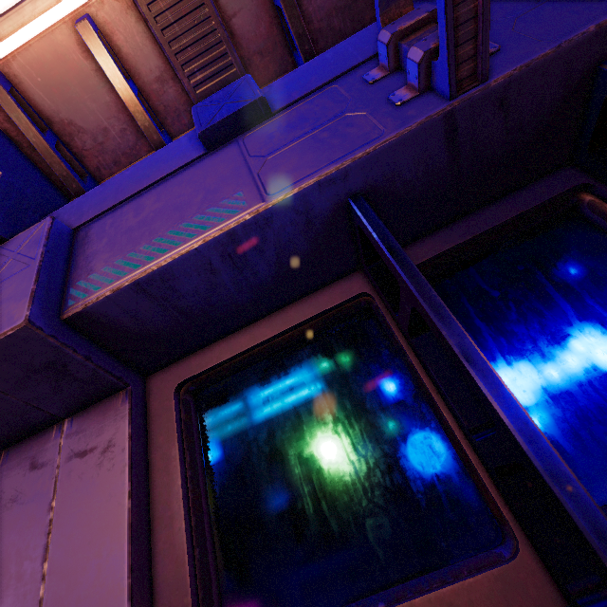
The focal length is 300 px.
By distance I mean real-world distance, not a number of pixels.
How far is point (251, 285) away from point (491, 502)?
4.35 feet

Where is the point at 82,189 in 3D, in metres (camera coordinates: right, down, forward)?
(-1.55, -0.80, 2.12)

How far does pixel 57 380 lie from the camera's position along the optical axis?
4.93ft

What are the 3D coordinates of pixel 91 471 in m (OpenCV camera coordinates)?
(-1.02, 0.81, 1.47)

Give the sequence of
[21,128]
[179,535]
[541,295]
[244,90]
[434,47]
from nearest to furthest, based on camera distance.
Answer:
1. [434,47]
2. [179,535]
3. [541,295]
4. [244,90]
5. [21,128]

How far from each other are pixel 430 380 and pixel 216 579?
1.27 metres

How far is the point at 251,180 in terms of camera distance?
4.75ft

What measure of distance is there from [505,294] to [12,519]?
2668mm

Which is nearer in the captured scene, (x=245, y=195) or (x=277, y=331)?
(x=245, y=195)

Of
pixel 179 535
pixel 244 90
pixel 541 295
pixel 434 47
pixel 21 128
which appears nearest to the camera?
pixel 434 47

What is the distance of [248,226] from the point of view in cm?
136

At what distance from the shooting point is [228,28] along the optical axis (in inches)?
78.3

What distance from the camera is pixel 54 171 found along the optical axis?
2.06 m

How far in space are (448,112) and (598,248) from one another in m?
1.01

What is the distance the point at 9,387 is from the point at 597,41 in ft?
9.78

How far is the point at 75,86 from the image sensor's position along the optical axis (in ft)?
6.57

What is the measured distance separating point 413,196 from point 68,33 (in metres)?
2.31

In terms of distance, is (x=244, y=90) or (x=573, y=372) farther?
(x=244, y=90)

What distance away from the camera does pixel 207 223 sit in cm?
141

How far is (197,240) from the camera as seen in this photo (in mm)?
1369

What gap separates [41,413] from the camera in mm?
1617

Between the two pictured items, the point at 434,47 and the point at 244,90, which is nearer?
the point at 434,47

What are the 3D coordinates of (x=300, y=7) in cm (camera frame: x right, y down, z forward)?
(-2, -195, 200)
